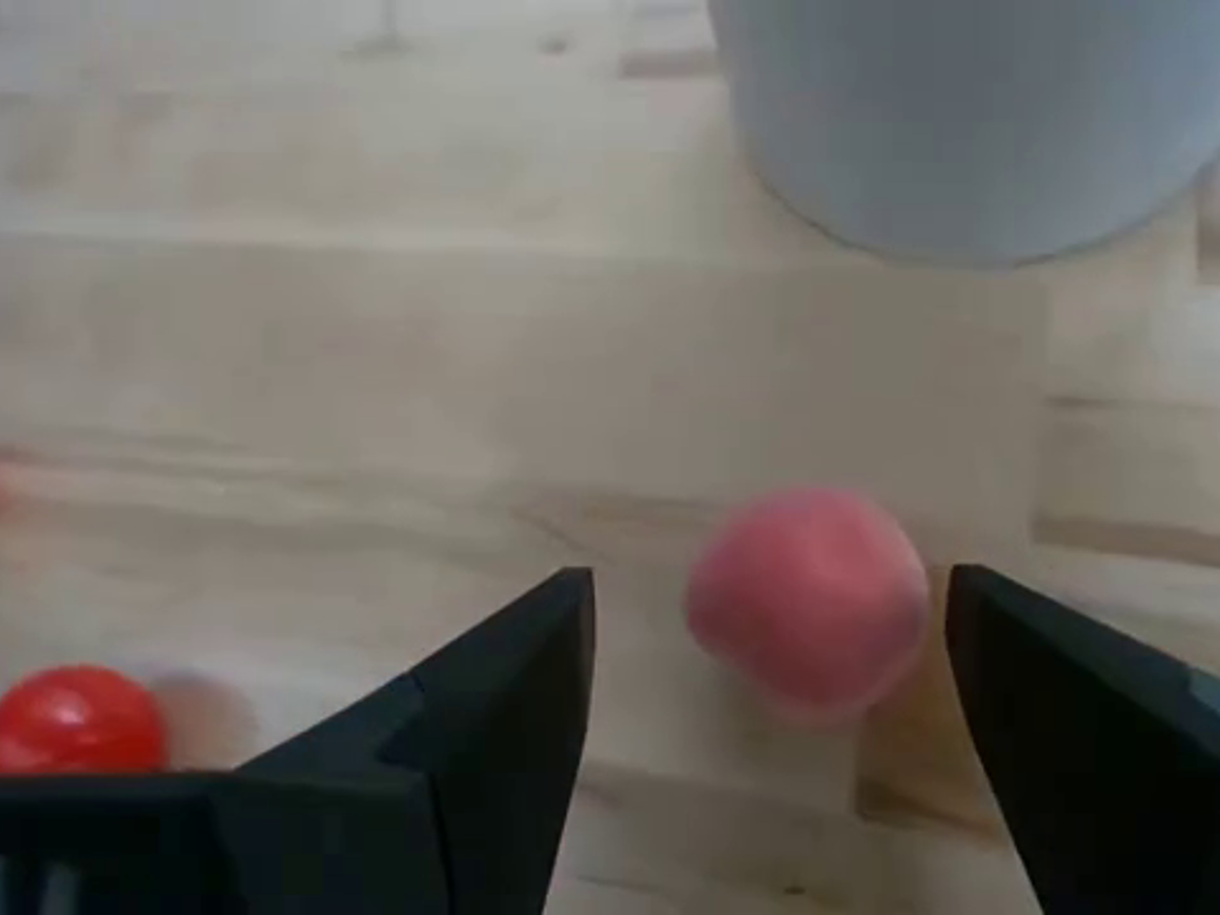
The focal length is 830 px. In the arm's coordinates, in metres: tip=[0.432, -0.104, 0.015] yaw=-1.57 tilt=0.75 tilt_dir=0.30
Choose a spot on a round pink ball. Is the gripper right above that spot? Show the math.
Round pink ball: pixel (809, 601)
Where the gripper would land: (785, 598)
Offset right in the picture ~ 0.004 m
Offset up in the picture ~ -0.002 m
Picture right, in the arm's axes = (cos(yaw), sin(yaw)) = (cos(-1.57), sin(-1.57)) = (0.001, -1.000)
Picture up, in the arm's axes = (-sin(yaw), cos(yaw)) = (1.000, 0.001)
Move = offset right * picture right + offset up * picture up = 0.004 * (0.001, -1.000) + (-0.002) * (1.000, 0.001) = (-0.002, -0.004) m
Target = tip + move = (0.432, -0.104) + (-0.002, -0.004) = (0.430, -0.108) m
Length of the move = sqrt((-0.002)**2 + (-0.004)**2) = 0.004 m
Lined up (within 0.02 m)? 0.004 < 0.02, so yes
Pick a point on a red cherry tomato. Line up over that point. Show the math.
Red cherry tomato: pixel (74, 723)
Where the gripper would land: (785, 598)
Offset right in the picture ~ -0.118 m
Offset up in the picture ~ -0.015 m
Picture right, in the arm's axes = (cos(yaw), sin(yaw)) = (cos(-1.57), sin(-1.57)) = (0.001, -1.000)
Picture up, in the arm's axes = (-sin(yaw), cos(yaw)) = (1.000, 0.001)
Move = offset right * picture right + offset up * picture up = -0.118 * (0.001, -1.000) + (-0.015) * (1.000, 0.001) = (-0.015, 0.118) m
Target = tip + move = (0.432, -0.104) + (-0.015, 0.118) = (0.417, 0.014) m
Length of the move = sqrt((-0.015)**2 + 0.118**2) = 0.119 m
Already lined up (within 0.02 m)? 0.119 >= 0.02, so no
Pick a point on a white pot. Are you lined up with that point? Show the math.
White pot: pixel (979, 130)
Where the gripper would land: (785, 598)
Offset right in the picture ~ 0.031 m
Offset up in the picture ~ 0.061 m
Picture right, in the arm's axes = (cos(yaw), sin(yaw)) = (cos(-1.57), sin(-1.57)) = (0.001, -1.000)
Picture up, in the arm's axes = (-sin(yaw), cos(yaw)) = (1.000, 0.001)
Move = offset right * picture right + offset up * picture up = 0.031 * (0.001, -1.000) + 0.061 * (1.000, 0.001) = (0.061, -0.031) m
Target = tip + move = (0.432, -0.104) + (0.061, -0.031) = (0.493, -0.135) m
Length of the move = sqrt(0.061**2 + (-0.031)**2) = 0.068 m
Lined up (within 0.02 m)? 0.068 >= 0.02, so no
